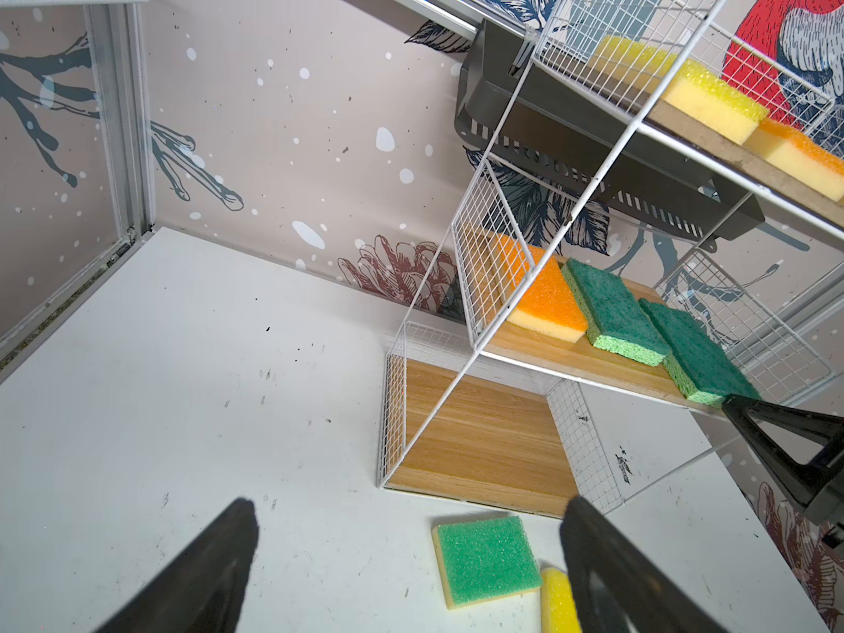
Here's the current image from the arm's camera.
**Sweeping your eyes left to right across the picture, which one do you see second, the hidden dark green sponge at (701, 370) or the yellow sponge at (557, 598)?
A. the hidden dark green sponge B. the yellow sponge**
A. the hidden dark green sponge

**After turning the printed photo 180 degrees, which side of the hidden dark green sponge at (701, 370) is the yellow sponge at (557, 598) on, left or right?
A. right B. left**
A. right

